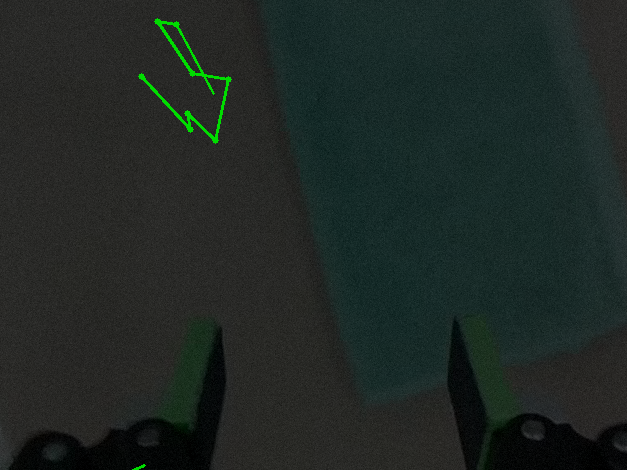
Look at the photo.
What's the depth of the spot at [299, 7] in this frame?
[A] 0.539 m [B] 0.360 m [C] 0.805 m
B
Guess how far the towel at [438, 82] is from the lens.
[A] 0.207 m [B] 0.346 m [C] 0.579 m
B
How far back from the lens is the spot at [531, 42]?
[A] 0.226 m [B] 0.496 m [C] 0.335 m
C
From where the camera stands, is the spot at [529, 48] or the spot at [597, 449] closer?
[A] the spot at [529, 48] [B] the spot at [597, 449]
B
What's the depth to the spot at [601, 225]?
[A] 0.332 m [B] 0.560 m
A
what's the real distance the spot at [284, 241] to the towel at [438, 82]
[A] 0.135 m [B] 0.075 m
A
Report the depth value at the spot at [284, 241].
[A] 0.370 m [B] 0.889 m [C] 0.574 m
A
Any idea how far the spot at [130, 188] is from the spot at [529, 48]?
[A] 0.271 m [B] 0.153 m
A
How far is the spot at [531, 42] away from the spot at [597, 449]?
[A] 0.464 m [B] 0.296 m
B
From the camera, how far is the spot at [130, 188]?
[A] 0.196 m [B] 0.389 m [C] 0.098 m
B
